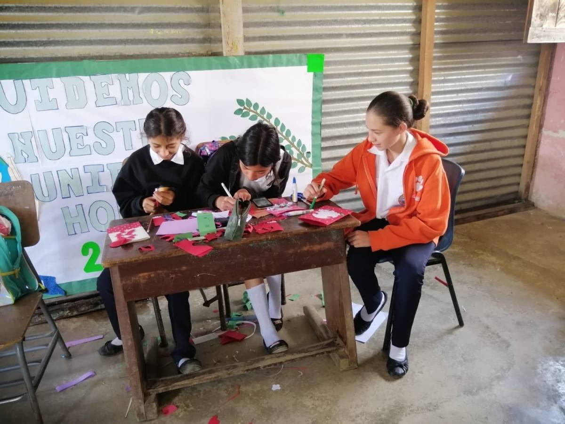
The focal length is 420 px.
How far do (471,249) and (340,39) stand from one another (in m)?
2.10

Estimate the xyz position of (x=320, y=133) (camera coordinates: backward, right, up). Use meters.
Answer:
(-3.44, 0.31, 0.64)

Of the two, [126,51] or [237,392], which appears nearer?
[237,392]

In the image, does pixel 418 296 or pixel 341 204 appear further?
pixel 341 204

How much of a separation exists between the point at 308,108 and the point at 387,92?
1.28 meters

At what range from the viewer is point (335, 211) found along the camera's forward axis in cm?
218

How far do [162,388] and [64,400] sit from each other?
1.83ft

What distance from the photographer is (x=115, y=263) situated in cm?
172

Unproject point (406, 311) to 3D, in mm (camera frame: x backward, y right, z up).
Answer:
(-2158, 635, -508)

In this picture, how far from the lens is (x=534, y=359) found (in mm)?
2314

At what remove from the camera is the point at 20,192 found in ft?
7.18

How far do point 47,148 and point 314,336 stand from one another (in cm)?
212

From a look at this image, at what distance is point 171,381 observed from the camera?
82.7 inches

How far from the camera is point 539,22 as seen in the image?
140 inches

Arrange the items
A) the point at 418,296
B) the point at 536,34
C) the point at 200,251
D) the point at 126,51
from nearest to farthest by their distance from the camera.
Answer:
the point at 200,251 → the point at 418,296 → the point at 126,51 → the point at 536,34

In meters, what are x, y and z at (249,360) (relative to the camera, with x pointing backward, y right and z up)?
(-2.20, -0.17, -0.78)

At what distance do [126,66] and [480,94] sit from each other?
3.24 metres

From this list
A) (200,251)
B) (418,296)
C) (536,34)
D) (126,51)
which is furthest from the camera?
(536,34)

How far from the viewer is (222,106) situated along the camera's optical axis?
10.1 feet

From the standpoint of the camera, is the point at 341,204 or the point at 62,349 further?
the point at 341,204

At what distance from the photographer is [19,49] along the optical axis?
2697 millimetres

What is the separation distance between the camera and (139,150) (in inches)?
98.3

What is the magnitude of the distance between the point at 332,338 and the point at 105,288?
4.14 feet
